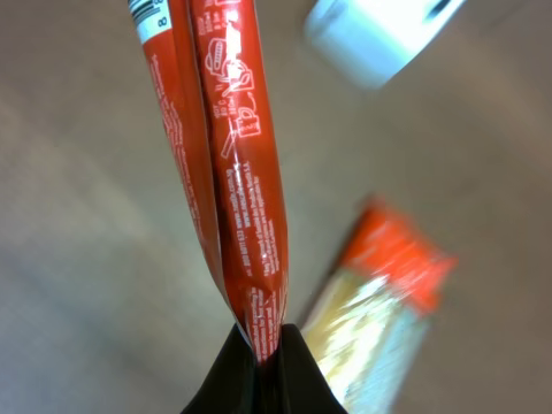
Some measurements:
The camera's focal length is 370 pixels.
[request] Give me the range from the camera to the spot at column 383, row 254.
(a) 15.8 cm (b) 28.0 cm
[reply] b
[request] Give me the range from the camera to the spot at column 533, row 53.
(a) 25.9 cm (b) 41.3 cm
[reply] b
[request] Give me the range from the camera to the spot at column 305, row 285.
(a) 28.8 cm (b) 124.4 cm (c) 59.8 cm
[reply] a
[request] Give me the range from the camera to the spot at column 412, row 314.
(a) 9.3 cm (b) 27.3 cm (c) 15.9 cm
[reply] b
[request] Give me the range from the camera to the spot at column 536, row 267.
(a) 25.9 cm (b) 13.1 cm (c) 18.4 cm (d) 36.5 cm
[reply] d
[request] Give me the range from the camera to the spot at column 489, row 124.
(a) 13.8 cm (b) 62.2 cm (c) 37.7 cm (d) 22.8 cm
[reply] c
